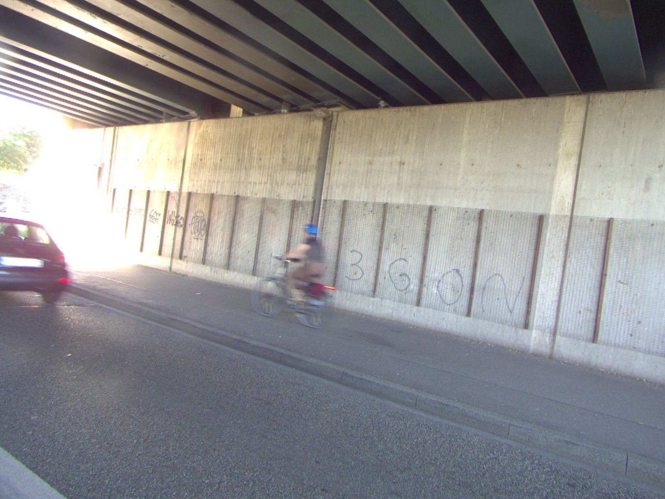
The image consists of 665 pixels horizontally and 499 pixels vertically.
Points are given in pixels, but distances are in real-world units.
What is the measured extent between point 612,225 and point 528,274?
59.8 inches

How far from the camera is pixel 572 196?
6.88 m

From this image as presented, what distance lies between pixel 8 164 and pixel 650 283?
74.8 meters

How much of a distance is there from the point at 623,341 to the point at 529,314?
57.1 inches

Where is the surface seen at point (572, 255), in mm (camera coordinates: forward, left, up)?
(6775, -4118, -107)

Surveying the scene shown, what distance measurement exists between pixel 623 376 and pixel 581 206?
275 cm

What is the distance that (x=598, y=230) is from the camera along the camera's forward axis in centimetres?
657

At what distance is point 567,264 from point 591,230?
2.17ft

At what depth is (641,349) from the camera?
6105 millimetres

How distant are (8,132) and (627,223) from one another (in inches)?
3581

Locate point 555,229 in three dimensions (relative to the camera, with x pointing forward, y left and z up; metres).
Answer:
(6.98, -3.95, 0.34)

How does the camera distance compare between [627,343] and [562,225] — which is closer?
[627,343]

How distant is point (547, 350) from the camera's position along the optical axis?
6.90 metres

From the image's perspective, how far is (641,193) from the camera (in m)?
6.28

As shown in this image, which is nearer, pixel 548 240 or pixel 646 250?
pixel 646 250

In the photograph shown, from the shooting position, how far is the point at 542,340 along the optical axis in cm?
696

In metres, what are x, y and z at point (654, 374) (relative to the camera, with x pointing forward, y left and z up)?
(5.98, -4.99, -1.86)

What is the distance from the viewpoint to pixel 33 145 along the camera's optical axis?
7287 centimetres

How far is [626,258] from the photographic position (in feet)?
20.7

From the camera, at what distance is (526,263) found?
718cm

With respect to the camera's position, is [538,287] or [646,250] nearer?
[646,250]
